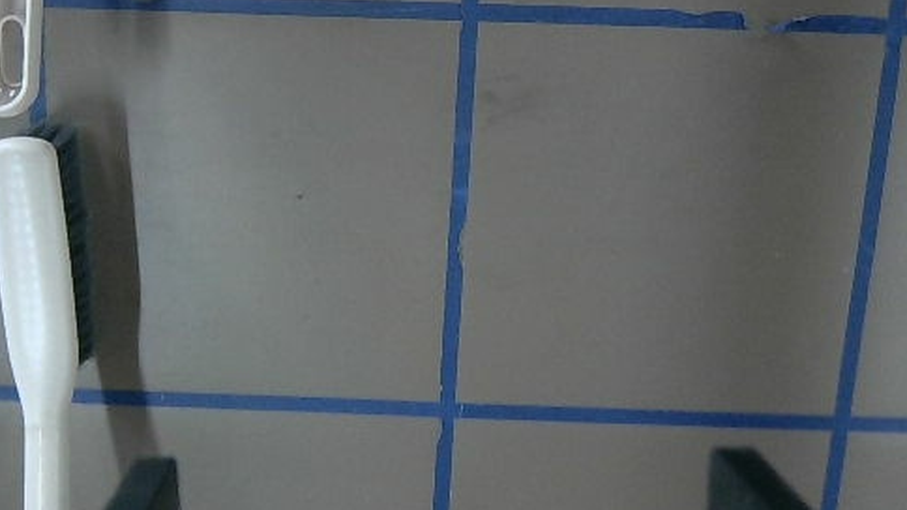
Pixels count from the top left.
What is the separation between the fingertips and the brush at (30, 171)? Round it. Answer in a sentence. The straight-line distance between the gripper tips and the brush is 35 cm.
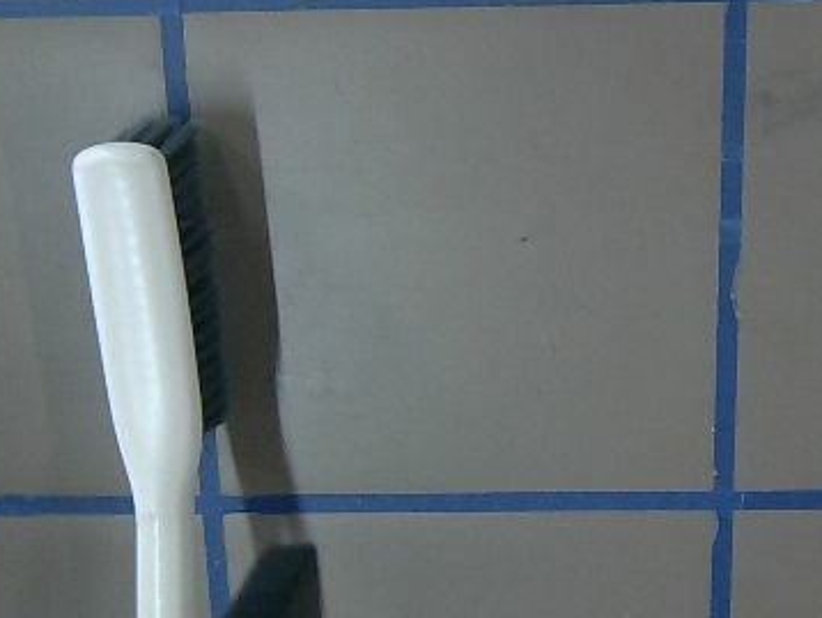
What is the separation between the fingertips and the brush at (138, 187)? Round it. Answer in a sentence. The straight-line distance between the gripper tips and the brush is 32 cm.
